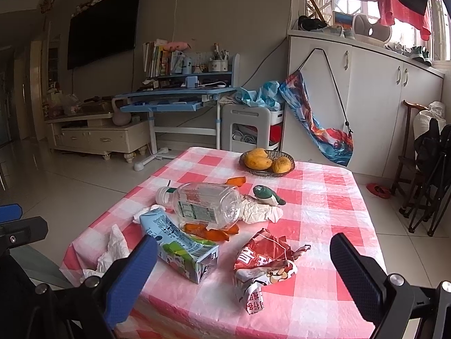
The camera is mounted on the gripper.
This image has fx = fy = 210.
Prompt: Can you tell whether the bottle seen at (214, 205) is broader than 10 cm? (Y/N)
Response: N

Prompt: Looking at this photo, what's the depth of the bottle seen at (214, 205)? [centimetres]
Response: around 28.4 cm

